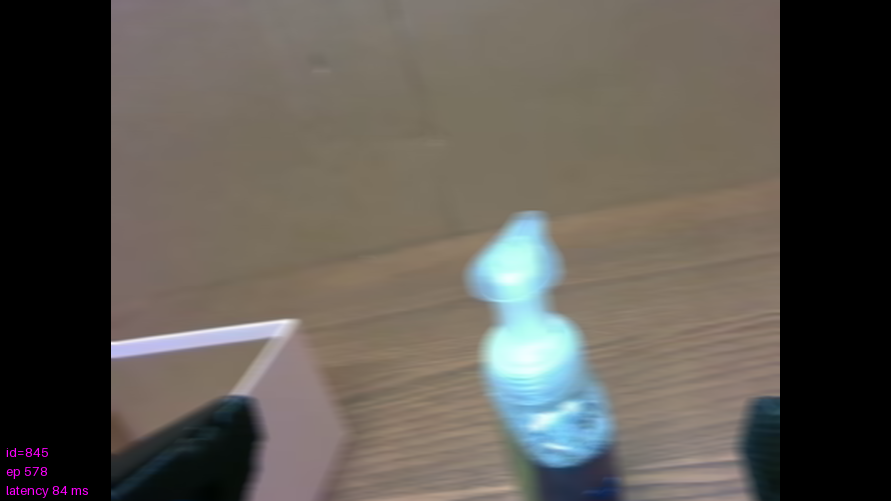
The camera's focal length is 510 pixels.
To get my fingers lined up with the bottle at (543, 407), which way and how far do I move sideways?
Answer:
right 0.019 m
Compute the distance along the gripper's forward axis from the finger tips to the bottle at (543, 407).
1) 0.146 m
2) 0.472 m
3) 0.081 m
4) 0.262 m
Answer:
3
